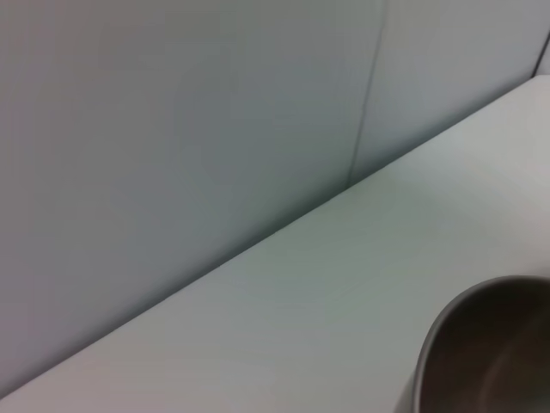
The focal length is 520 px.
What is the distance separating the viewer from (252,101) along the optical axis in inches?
14.73

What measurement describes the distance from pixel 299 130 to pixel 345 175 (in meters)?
0.12

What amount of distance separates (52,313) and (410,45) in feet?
1.23

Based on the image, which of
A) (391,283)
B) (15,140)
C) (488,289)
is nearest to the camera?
(15,140)

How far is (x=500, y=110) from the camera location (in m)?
0.67

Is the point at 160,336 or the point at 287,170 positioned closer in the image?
the point at 160,336

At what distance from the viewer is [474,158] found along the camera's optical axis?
0.58m

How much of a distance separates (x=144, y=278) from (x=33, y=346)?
0.09m

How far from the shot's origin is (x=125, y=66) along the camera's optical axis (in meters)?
0.29

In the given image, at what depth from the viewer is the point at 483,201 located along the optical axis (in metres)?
0.53

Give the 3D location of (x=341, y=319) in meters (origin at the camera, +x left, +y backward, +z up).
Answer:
(-0.056, -0.404, -0.086)

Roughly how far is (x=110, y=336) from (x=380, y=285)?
21.5cm

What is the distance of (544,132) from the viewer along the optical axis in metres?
0.64

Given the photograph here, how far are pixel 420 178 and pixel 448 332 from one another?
0.26m

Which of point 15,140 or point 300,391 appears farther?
point 300,391

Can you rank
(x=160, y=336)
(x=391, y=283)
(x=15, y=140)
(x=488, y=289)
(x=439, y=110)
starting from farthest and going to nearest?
(x=439, y=110) > (x=391, y=283) > (x=160, y=336) > (x=488, y=289) > (x=15, y=140)

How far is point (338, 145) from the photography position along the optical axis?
490 mm

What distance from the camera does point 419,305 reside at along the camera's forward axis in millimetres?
419

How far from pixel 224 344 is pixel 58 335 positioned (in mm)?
114

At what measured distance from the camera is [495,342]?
0.34 meters

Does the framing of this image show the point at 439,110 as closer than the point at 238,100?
No

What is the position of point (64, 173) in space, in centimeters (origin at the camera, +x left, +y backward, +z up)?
(11.5, -29.7, 2.0)

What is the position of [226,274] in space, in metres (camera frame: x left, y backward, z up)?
(0.035, -0.433, -0.055)
